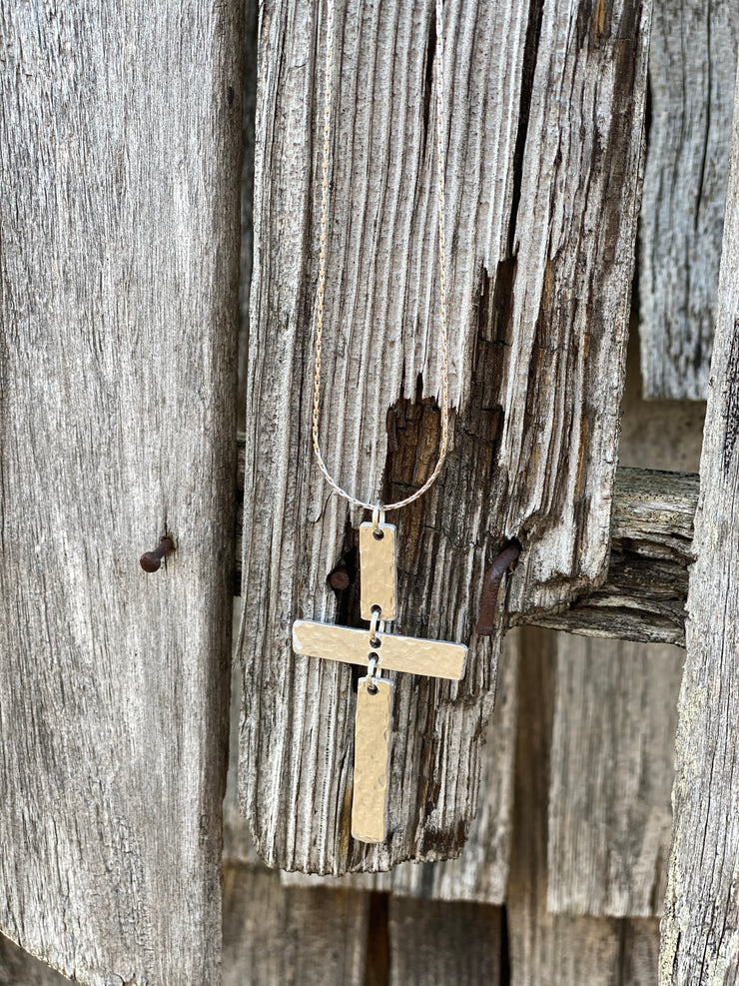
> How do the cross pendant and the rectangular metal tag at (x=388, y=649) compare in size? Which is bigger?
It's the cross pendant.
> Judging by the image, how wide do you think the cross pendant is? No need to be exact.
Looks like 4cm.
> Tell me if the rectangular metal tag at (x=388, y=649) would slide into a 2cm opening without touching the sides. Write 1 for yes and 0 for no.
1
